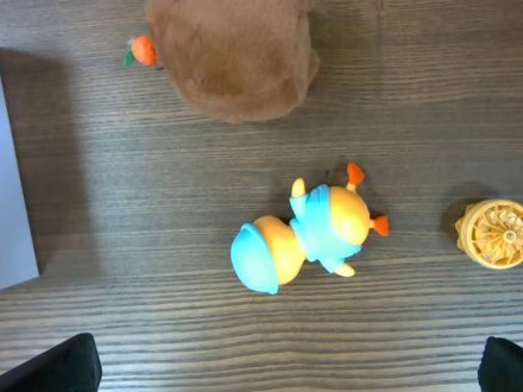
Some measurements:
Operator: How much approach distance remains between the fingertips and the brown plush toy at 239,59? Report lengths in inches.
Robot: About 6.2 in, forward only.
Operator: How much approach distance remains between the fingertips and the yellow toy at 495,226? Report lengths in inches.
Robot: About 6.9 in, forward only.
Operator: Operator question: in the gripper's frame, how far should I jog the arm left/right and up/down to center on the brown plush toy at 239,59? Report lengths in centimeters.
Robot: Aligning the claw with the brown plush toy at 239,59 in the gripper's own frame takes 3.0 cm left and 6.0 cm up.
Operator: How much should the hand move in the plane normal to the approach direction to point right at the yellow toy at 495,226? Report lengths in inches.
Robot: To center the yellow toy at 495,226 on the tool axis, the gripper moves 5.7 in right and 2.1 in down.
